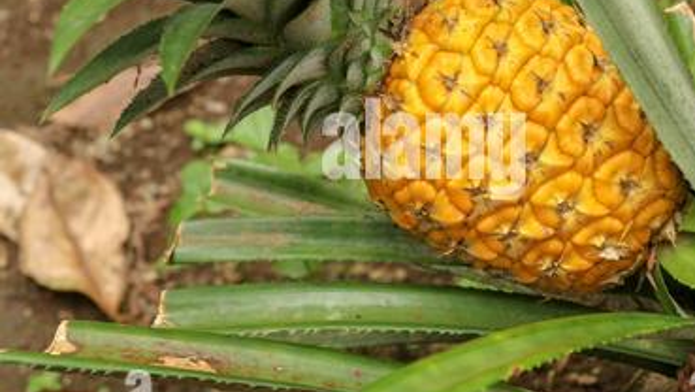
Measured across, the yellow pineapple fruit seen at (564, 140) comes to 4.3 inches.
Measured from the camera, the yellow pineapple fruit seen at (564, 140) is 30.9 inches away.
